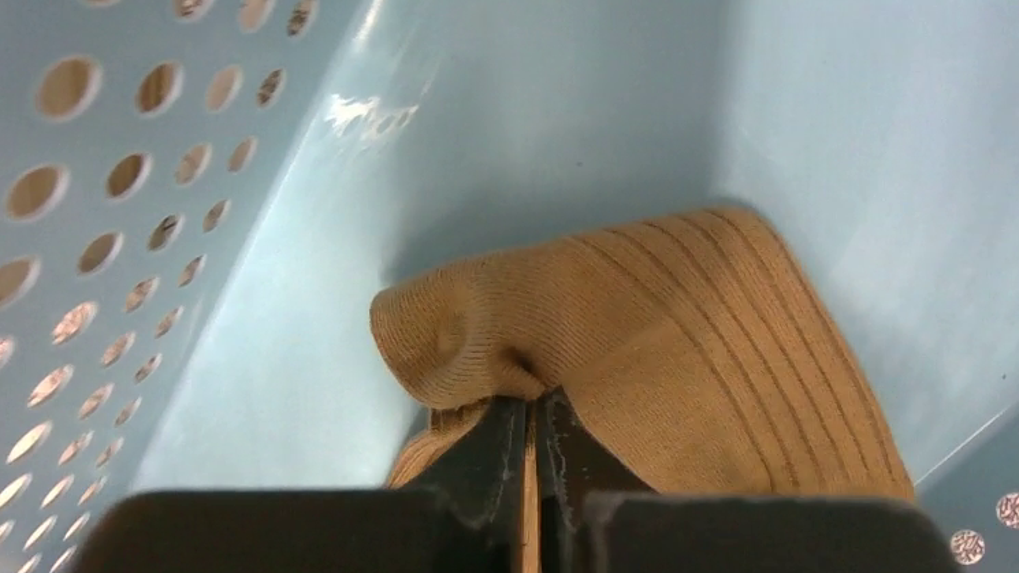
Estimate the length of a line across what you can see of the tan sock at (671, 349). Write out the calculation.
Physical size ≈ 11.4 cm
Endpoints: (375, 341), (853, 355)
Size in the image = √((853 − 375)² + (355 − 341)²) = 478 px
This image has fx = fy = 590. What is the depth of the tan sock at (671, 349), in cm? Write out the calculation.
Depth = focal length × physical size ÷ size in the image = 590 × 11.4 ÷ 478 = 14.1 cm
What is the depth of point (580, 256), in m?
0.132
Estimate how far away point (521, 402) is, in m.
0.123
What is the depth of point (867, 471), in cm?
14.6
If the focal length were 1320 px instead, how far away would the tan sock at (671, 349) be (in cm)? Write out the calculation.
Depth = focal length × physical size ÷ size in the image = 1320 × 11.4 ÷ 478 = 31.5 cm
